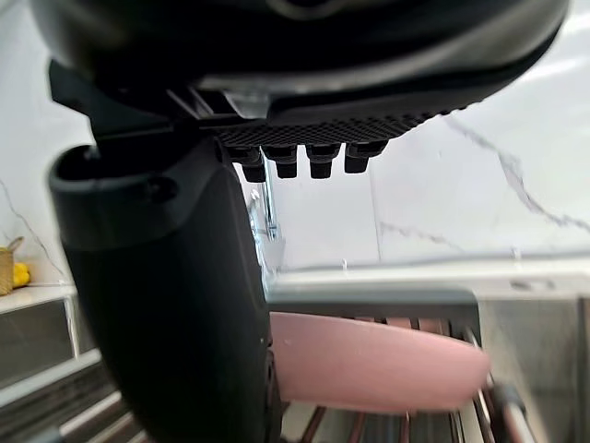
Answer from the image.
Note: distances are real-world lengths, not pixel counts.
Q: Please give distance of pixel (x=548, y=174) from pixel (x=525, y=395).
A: about 25.7 cm
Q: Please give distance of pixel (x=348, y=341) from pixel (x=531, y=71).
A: about 40.4 cm
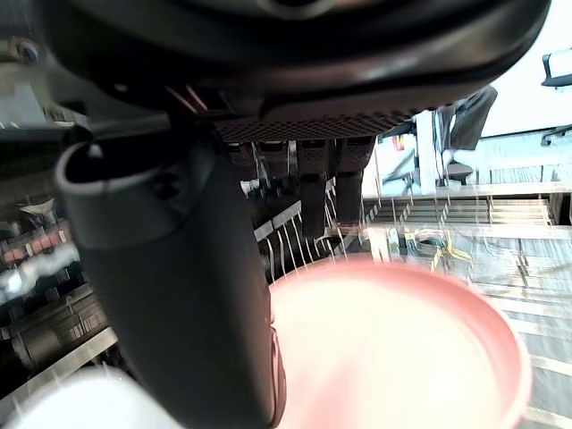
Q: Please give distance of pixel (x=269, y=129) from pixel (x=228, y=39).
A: about 2.8 cm
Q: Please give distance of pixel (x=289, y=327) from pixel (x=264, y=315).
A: about 16.9 cm
